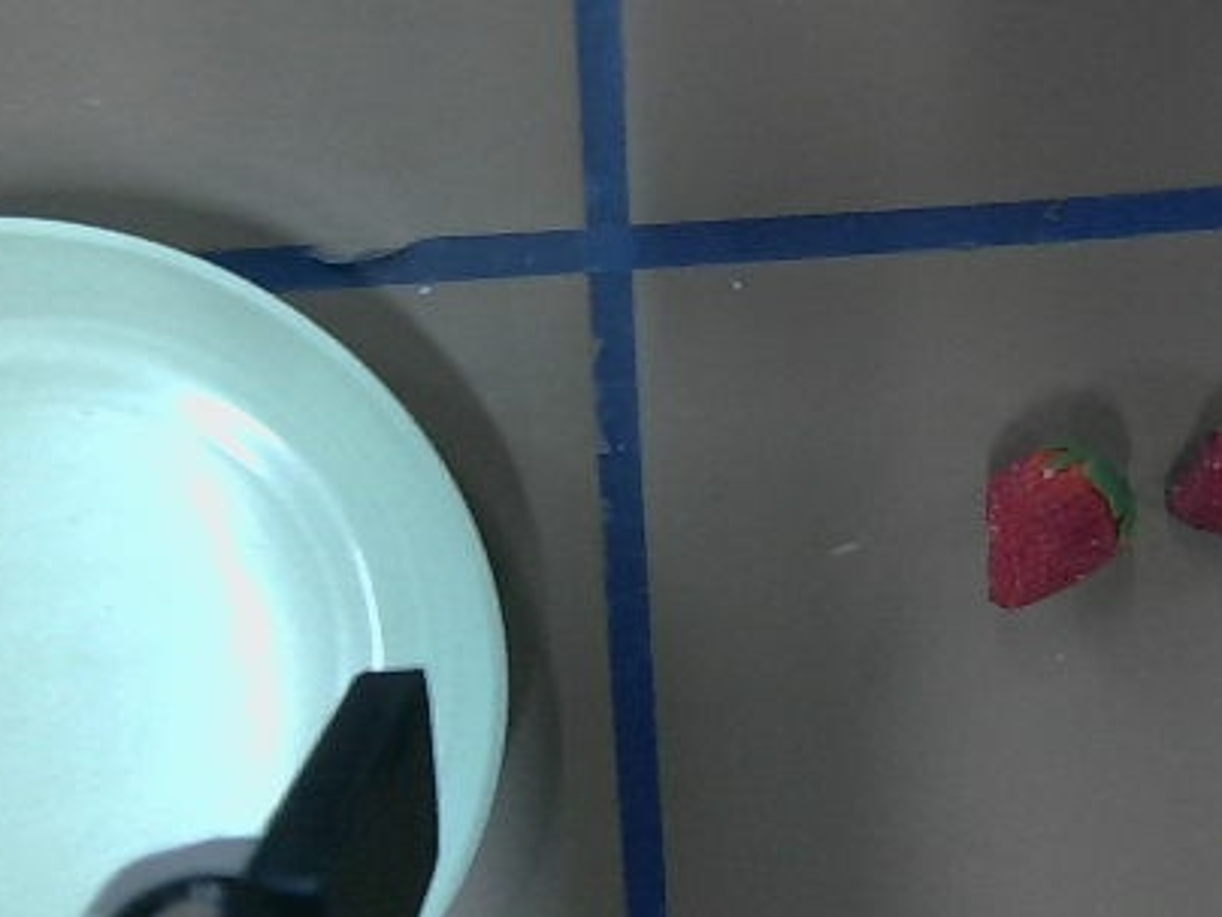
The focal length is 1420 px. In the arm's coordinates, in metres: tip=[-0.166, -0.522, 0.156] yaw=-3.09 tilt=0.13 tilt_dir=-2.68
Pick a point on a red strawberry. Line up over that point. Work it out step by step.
Red strawberry: pixel (1063, 500)
Spot straight below the gripper: (737, 418)
Offset right in the image ≈ 0.069 m
Offset up in the image ≈ -0.018 m
Image right, in the arm's axes = (cos(yaw), sin(yaw)) = (cos(-3.09), sin(-3.09)) = (-0.999, -0.052)
Image up, in the arm's axes = (-sin(yaw), cos(yaw)) = (0.052, -0.999)
Move = offset right × image right + offset up × image up = 0.069 × (-0.999, -0.052) + (-0.018) × (0.052, -0.999) = (-0.070, 0.014) m
Goal = tip + move = (-0.166, -0.522) + (-0.070, 0.014) = (-0.236, -0.508) m
Length of the move = √((-0.070)² + 0.014²) = 0.071 m
Lined up before the move (within 0.02 m)? 0.071 ≥ 0.02, so no
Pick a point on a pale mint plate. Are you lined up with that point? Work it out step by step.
Pale mint plate: pixel (101, 522)
Spot straight below the gripper: (737, 418)
Offset right in the image ≈ -0.139 m
Offset up in the image ≈ -0.018 m
Image right, in the arm's axes = (cos(yaw), sin(yaw)) = (cos(-3.09), sin(-3.09)) = (-0.999, -0.052)
Image up, in the arm's axes = (-sin(yaw), cos(yaw)) = (0.052, -0.999)
Move = offset right × image right + offset up × image up = -0.139 × (-0.999, -0.052) + (-0.018) × (0.052, -0.999) = (0.138, 0.025) m
Goal = tip + move = (-0.166, -0.522) + (0.138, 0.025) = (-0.028, -0.497) m
Length of the move = √(0.138² + 0.025²) = 0.140 m
Lined up (within 0.02 m)? 0.140 ≥ 0.02, so no
